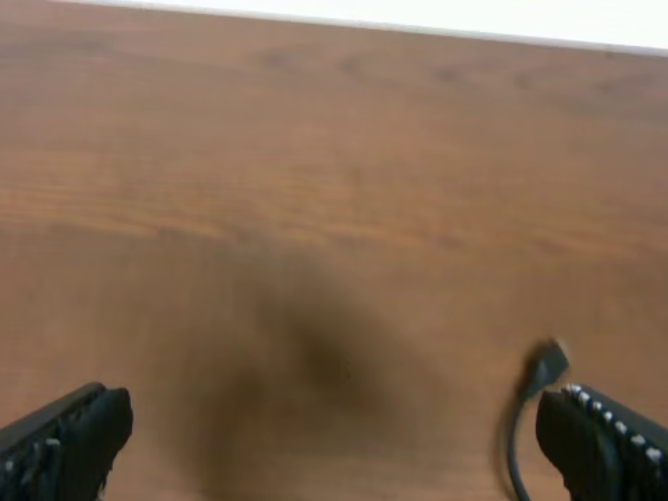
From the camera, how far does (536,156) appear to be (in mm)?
445

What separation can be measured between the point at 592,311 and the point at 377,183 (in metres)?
0.200

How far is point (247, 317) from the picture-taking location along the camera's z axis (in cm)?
31.1

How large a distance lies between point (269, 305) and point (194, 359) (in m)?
0.061

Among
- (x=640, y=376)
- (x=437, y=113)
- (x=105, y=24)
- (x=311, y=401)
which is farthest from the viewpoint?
(x=105, y=24)

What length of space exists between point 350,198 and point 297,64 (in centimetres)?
20.3

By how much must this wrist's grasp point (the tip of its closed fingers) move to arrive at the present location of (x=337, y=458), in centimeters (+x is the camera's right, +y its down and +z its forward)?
(0.2, 8.8, 16.8)

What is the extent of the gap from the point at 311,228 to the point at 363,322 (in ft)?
0.296

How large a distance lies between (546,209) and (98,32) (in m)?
0.506

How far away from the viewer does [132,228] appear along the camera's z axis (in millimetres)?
347

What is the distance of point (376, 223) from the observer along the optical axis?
37.4cm

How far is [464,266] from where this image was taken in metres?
0.355

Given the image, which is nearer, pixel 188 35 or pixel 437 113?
pixel 437 113

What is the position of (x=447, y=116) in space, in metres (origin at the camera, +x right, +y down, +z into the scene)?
(0.118, -0.140, 0.470)

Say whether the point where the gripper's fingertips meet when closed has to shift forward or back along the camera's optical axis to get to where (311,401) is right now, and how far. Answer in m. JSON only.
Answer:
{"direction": "forward", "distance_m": 0.186}

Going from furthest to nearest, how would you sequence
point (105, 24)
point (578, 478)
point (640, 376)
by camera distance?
point (105, 24) → point (640, 376) → point (578, 478)

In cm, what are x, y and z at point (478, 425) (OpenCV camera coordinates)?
(9.1, 11.0, 28.2)

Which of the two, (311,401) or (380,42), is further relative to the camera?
(380,42)

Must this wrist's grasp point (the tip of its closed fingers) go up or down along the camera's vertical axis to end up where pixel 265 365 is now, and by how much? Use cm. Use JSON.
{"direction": "down", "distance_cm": 4.0}

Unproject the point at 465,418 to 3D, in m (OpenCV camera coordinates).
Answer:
(0.083, 0.106, 0.284)

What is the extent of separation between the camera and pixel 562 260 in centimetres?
36.8

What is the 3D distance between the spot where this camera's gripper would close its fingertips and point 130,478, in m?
0.210

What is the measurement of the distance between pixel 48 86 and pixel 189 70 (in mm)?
135

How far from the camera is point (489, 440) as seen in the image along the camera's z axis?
277 millimetres

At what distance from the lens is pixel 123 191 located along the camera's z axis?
0.369m

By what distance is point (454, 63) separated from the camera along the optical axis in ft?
1.745
